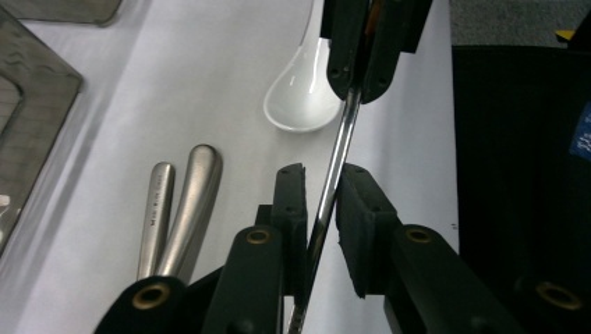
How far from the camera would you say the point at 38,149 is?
0.181 metres

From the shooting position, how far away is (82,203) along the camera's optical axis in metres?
0.178

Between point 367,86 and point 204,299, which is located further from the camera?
point 367,86

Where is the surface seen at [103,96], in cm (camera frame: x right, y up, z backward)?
(-13.0, 4.8, -20.4)

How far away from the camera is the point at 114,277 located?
16.1cm

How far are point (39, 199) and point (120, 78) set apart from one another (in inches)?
3.61

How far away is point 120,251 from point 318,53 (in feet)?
0.550

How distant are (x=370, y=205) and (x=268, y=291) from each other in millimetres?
35

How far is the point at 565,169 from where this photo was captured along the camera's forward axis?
20.4cm

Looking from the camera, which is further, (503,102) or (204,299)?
(503,102)

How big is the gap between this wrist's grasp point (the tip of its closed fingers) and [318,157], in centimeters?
6.1

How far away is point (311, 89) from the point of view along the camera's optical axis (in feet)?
0.616

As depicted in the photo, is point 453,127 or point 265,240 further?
point 453,127

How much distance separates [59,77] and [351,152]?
187 millimetres

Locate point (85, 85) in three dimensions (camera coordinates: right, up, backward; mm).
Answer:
(-145, 57, -208)

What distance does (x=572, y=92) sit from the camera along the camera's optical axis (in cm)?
22.3

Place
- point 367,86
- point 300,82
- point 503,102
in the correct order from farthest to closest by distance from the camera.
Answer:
1. point 503,102
2. point 300,82
3. point 367,86

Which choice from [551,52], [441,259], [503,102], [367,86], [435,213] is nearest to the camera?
[441,259]

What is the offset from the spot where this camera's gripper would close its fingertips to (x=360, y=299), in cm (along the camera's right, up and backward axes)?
(2.2, -5.7, -3.2)

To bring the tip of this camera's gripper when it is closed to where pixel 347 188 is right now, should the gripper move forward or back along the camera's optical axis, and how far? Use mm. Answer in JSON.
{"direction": "back", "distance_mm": 26}

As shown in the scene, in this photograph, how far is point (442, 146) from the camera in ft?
0.553

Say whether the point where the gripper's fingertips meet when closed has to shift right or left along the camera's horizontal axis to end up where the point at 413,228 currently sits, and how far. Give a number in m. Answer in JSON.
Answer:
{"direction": "right", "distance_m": 0.018}

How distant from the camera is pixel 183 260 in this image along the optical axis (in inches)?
6.27

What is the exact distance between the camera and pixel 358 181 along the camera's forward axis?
0.087 meters

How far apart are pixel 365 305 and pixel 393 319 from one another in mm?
83

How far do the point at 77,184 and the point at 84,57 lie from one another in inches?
3.89

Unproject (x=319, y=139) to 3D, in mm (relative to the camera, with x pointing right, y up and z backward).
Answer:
(14, 16, -177)
